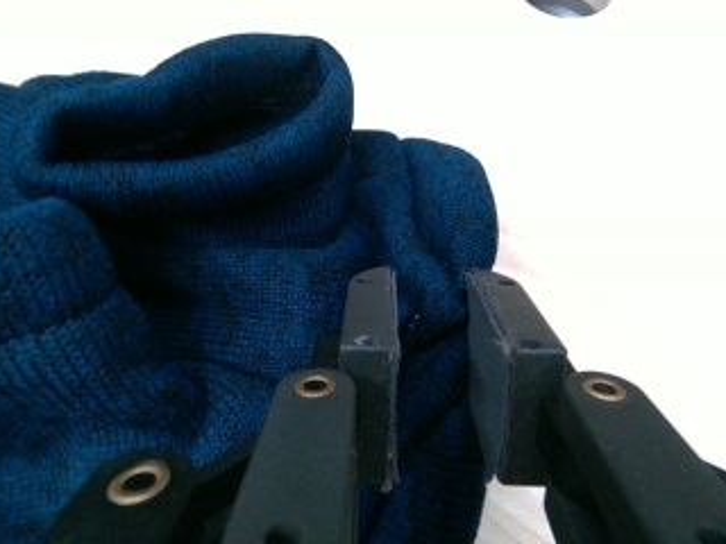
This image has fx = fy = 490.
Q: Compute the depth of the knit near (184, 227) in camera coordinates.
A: approx. 12.6 cm
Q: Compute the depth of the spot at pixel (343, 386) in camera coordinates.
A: approx. 7.1 cm
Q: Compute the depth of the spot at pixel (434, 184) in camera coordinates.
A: approx. 15.4 cm
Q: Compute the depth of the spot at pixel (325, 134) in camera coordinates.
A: approx. 12.8 cm
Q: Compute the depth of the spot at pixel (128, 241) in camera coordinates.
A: approx. 12.7 cm
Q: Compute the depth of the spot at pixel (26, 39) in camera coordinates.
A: approx. 25.3 cm
